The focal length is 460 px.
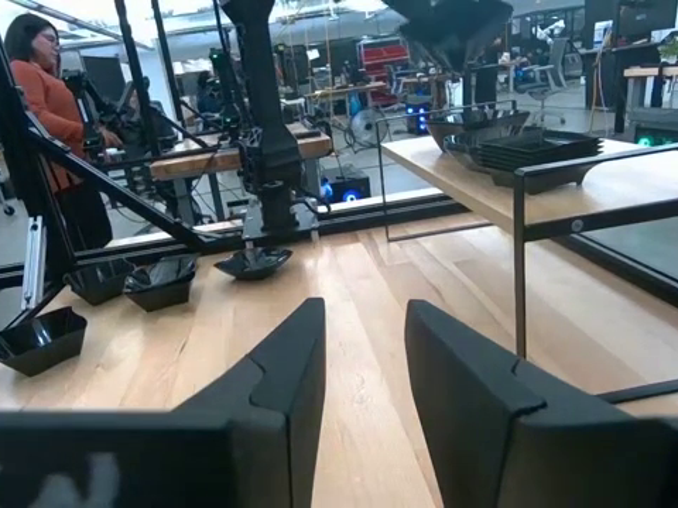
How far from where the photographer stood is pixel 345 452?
0.329 meters

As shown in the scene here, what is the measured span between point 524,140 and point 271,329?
31.3 cm

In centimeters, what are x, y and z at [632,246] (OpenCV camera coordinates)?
(35.3, -0.9, 56.4)

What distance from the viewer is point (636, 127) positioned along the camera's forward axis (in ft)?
9.481

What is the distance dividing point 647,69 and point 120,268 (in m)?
3.021

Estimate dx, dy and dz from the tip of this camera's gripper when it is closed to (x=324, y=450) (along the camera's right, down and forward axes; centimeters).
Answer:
(-1.7, 12.5, 22.3)

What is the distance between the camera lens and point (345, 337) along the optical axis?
0.471 meters

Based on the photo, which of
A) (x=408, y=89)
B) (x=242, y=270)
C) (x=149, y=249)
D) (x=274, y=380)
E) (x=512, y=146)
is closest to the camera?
(x=274, y=380)

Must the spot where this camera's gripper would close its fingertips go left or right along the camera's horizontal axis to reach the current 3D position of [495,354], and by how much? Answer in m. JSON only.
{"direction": "right", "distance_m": 0.020}

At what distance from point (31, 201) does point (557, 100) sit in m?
3.670

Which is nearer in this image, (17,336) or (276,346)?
(276,346)

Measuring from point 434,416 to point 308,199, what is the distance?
75.2 cm

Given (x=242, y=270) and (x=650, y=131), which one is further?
(x=650, y=131)

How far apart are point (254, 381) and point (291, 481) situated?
0.015 meters

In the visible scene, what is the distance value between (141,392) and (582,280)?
0.487 m

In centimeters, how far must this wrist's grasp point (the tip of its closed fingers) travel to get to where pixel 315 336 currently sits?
2.8

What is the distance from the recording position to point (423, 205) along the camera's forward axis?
823 mm

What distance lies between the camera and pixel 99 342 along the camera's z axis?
1.697 feet

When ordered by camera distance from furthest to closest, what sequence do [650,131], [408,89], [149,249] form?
[408,89], [650,131], [149,249]

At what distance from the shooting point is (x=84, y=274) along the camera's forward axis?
654mm

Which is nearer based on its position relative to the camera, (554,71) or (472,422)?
(472,422)

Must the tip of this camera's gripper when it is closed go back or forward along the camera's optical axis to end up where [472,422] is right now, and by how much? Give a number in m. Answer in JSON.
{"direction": "back", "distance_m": 0.039}

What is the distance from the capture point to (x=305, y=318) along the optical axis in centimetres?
9.2

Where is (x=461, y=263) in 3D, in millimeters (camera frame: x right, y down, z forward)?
(160, 12, 612)

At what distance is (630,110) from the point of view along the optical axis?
2926mm

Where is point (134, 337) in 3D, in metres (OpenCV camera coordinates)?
(-0.236, 0.097, 0.519)

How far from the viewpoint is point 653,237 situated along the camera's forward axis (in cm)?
56.7
